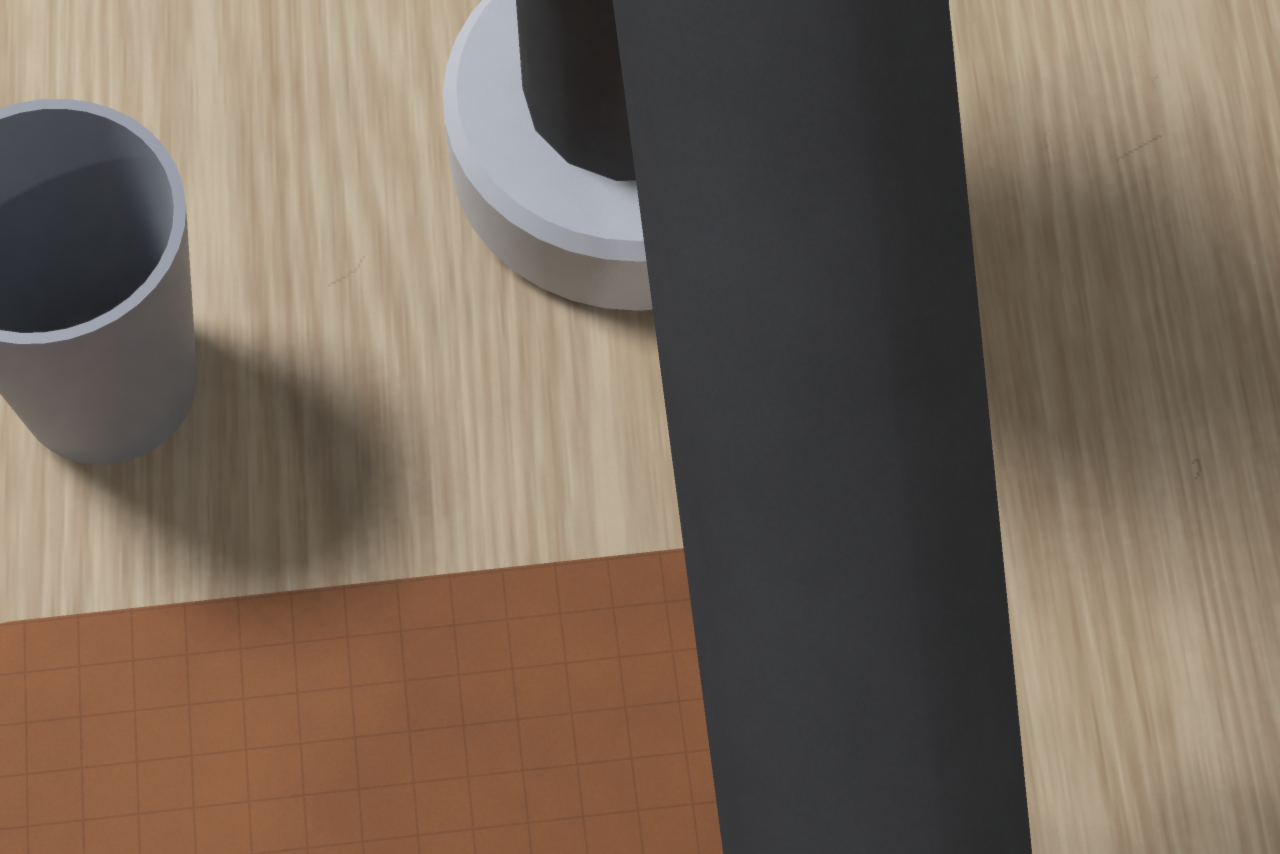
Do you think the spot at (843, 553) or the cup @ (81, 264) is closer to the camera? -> The spot at (843, 553)
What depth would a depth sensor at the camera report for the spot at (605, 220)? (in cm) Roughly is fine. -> ~72 centimetres
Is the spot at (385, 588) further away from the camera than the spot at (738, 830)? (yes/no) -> Yes
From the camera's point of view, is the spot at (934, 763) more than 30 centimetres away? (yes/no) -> Yes
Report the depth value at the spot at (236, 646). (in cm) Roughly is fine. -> ~70 centimetres
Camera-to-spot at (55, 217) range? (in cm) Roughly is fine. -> ~70 centimetres
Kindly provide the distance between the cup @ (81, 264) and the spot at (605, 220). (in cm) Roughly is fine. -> ~14 centimetres
